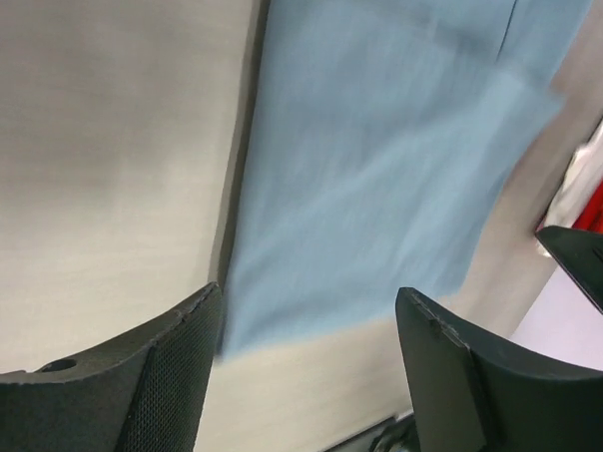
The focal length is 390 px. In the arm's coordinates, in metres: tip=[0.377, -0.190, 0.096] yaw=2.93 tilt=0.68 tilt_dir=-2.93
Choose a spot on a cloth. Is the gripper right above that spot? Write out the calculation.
Cloth: at (400, 110)
Spot straight below the gripper: (220, 205)
Gap right in the picture ≈ 0.123 m
Gap up in the picture ≈ 0.028 m
Picture right, in the arm's axes = (cos(yaw), sin(yaw)) = (cos(2.93), sin(2.93)) = (-0.978, 0.210)
Picture up, in the arm's axes = (-sin(yaw), cos(yaw)) = (-0.210, -0.978)
Move = gap right · picture right + gap up · picture up = 0.123 · (-0.978, 0.210) + 0.028 · (-0.210, -0.978) = (-0.126, -0.002) m
New position = tip + move = (0.377, -0.190) + (-0.126, -0.002) = (0.251, -0.192) m
Length of the move = √((-0.126)² + (-0.002)²) = 0.126 m
Lined up (within 0.02 m)? 0.126 ≥ 0.02, so no
